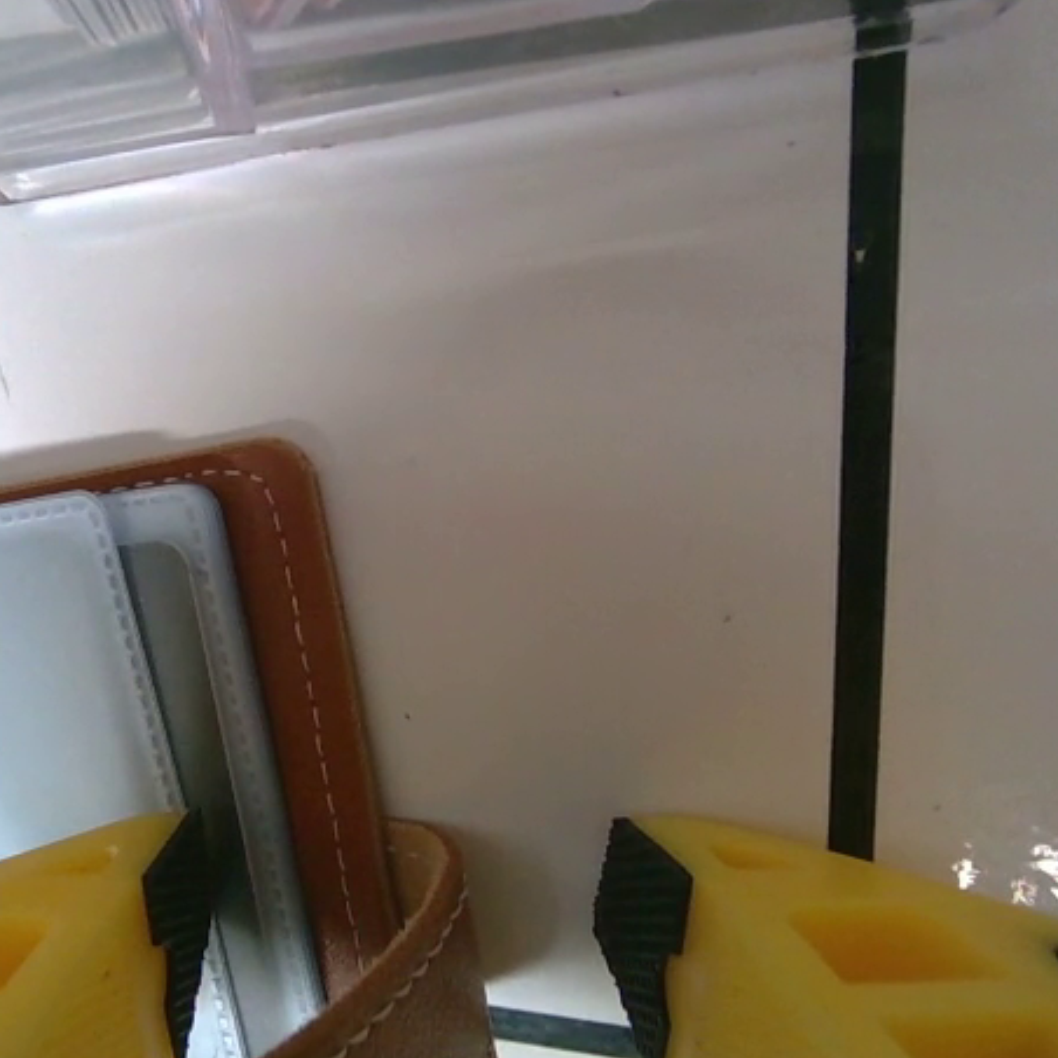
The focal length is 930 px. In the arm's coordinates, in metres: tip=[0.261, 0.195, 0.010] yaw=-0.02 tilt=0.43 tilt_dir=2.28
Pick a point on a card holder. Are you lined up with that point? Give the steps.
Card holder: pixel (312, 649)
Going straight down, the gripper lands at: (415, 859)
Gap right in the picture ≈ -0.010 m
Gap up in the picture ≈ 0.021 m
Picture right, in the arm's axes = (cos(yaw), sin(yaw)) = (cos(-0.02), sin(-0.02)) = (1.000, -0.020)
Picture up, in the arm's axes = (-sin(yaw), cos(yaw)) = (0.020, 1.000)
Move = gap right * picture right + gap up * picture up = -0.010 * (1.000, -0.020) + 0.021 * (0.020, 1.000) = (-0.010, 0.021) m
New position = tip + move = (0.261, 0.195) + (-0.010, 0.021) = (0.251, 0.216) m
Distance to move = sqrt((-0.010)^2 + 0.021^2) = 0.023 m
Lined up (within 0.02 m)? 0.023 >= 0.02, so no
